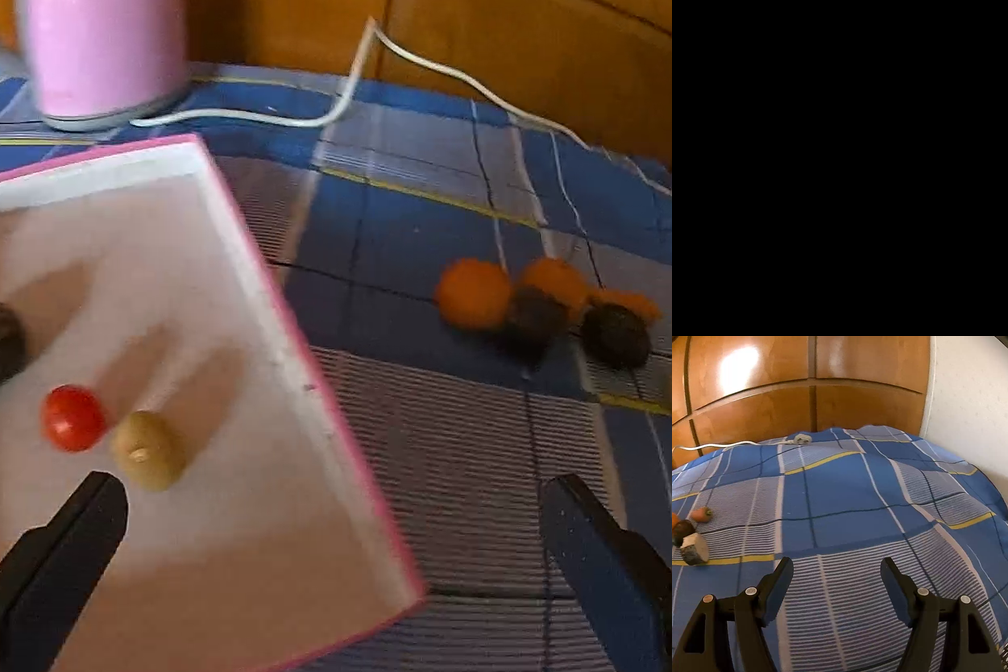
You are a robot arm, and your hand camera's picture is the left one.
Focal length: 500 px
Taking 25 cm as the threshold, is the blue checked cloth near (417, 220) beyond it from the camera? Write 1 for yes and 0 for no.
1
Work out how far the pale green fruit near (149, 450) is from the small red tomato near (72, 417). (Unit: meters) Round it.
0.03 m
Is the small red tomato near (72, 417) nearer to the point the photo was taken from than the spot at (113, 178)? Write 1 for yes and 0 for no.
1
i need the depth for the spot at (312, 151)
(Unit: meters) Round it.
0.35 m
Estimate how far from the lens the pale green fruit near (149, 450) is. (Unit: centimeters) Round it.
16 cm
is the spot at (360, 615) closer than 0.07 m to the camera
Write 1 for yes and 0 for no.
0
